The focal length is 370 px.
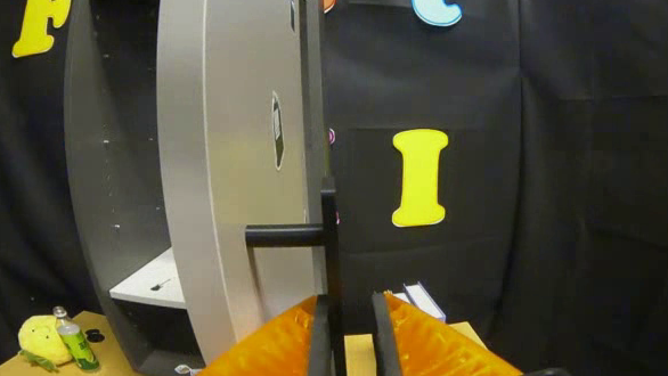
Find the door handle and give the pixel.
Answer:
[328, 248]

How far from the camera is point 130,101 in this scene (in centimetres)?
59.8

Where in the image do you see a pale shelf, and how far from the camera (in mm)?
(151, 283), 564 mm

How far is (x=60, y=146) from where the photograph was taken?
79.1 centimetres

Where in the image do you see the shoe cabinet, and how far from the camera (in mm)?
[111, 146], 540 mm

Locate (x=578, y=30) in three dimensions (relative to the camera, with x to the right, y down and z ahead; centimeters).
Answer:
(59.3, -41.4, 68.0)

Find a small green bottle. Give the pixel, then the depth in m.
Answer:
(75, 343), 0.564 m

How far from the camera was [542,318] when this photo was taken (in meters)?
0.891

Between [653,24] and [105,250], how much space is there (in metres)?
1.120

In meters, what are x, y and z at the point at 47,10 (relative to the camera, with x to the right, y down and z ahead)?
(-0.822, -0.523, 0.697)

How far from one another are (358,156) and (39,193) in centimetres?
89.6

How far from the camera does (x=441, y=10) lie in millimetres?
873

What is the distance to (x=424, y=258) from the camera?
101.0cm

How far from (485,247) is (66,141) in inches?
40.85

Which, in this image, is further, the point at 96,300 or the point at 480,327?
the point at 480,327

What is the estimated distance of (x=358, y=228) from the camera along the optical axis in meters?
0.981

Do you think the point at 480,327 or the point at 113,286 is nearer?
the point at 113,286

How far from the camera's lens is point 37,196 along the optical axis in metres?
0.796

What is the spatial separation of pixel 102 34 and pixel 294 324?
0.596m

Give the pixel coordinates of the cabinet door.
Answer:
[230, 89]

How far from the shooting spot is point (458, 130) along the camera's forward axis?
942 millimetres

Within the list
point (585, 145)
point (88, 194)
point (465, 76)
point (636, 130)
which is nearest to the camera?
point (88, 194)
